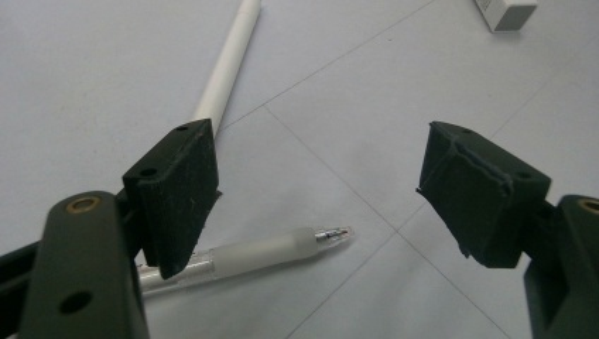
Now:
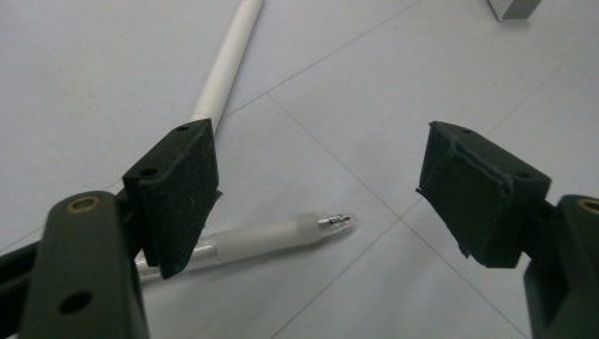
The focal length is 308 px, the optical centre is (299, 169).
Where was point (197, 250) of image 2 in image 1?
[194, 265]
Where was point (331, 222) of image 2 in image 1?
[328, 236]
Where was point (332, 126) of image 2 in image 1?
[329, 138]
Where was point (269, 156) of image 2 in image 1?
[266, 168]
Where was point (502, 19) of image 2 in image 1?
[494, 30]
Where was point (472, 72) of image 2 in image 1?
[466, 83]
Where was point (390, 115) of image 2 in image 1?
[386, 126]
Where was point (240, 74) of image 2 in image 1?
[237, 86]
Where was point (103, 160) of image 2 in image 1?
[100, 174]
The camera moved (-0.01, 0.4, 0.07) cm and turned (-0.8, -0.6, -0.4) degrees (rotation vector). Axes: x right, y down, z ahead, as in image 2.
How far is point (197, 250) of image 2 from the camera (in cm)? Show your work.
Match in image 1: (194, 265)
Lens distortion: small
Without the rotation = (194, 265) rotated by (0.8, 0.6, 0.4) degrees = (197, 259)
Disparity in y = 259 - 250 = 9 px, too small to triangulate
Depth by eye ≈ 11.3 cm
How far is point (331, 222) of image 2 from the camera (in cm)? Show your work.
Match in image 1: (328, 236)
Lens distortion: small
Without the rotation = (328, 236) rotated by (0.8, 0.6, 0.4) degrees = (331, 232)
Disparity in y = 232 - 222 = 10 px
Pixels from centre = 232 - 169 = 63 px
Depth = (focal length × move down - pixels from centre × move ahead) / disparity = (308 × 0.4 - 63 × 0.07) / 10 = (123.2 - 4.41) / 10 = 118.79 / 10 = 11.9 cm
